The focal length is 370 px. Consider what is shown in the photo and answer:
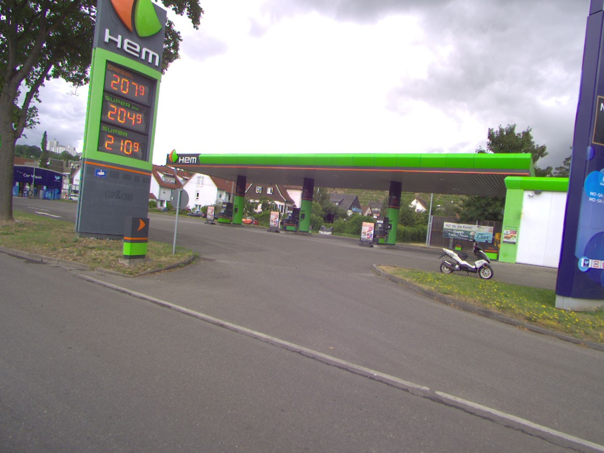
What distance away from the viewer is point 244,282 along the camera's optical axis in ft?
28.9

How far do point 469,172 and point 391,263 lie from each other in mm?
8089

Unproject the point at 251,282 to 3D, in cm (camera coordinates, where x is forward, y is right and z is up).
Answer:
(892, -119, -129)

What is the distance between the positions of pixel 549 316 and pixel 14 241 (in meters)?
13.1

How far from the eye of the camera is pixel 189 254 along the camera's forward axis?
11.4 metres

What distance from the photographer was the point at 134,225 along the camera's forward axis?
9.23 m

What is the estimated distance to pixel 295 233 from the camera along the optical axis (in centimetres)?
2860

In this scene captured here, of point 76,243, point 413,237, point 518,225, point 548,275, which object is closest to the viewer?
point 76,243

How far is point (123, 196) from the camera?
1194 cm

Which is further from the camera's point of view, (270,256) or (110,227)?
(270,256)

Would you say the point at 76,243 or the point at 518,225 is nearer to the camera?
the point at 76,243

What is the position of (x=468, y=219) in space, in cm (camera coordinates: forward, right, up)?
(3863, 1763, 73)

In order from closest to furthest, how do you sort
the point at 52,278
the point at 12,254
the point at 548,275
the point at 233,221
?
1. the point at 52,278
2. the point at 12,254
3. the point at 548,275
4. the point at 233,221

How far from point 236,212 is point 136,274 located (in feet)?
85.9

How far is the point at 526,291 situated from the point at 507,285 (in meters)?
1.06

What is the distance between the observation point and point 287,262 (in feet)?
41.6

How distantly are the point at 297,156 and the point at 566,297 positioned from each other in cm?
1952

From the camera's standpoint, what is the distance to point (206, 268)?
10093 mm

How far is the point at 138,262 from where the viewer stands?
933cm

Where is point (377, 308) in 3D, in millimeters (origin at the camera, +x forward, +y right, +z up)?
(7419, 1524, -1605)

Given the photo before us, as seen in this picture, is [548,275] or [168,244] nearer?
[168,244]

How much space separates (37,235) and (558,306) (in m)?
13.8

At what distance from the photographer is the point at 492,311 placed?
7.62 metres
